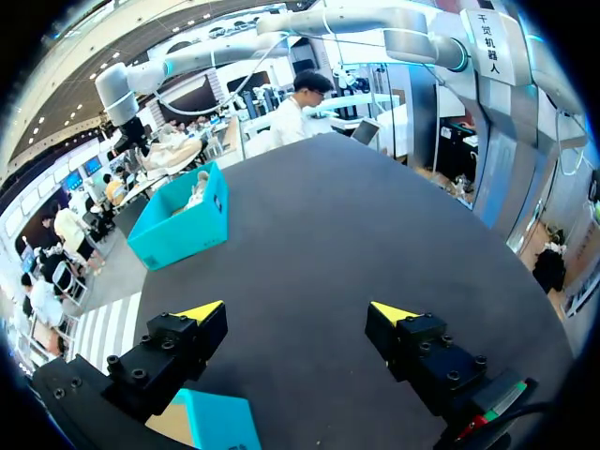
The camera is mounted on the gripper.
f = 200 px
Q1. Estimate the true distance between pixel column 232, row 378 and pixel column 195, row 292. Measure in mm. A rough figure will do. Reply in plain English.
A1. The straight-line distance between pixel column 232, row 378 and pixel column 195, row 292 is 238 mm.

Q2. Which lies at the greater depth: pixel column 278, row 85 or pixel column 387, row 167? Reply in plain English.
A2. As for pixel column 278, row 85 and pixel column 387, row 167, the farther away is pixel column 278, row 85.

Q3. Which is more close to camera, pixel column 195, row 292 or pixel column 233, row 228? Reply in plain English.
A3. Looking at pixel column 195, row 292 and pixel column 233, row 228, what sits nearer the lens is pixel column 195, row 292.

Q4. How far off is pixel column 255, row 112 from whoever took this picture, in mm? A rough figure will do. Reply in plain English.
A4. The estimated depth of pixel column 255, row 112 from the camera is 4228 mm.

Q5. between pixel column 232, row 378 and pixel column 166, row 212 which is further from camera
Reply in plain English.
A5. Between pixel column 232, row 378 and pixel column 166, row 212, the object deeper in the scene is pixel column 166, row 212.

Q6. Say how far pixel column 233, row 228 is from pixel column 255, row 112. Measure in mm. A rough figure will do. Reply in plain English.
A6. The distance separating pixel column 233, row 228 and pixel column 255, row 112 is roughly 4757 mm.

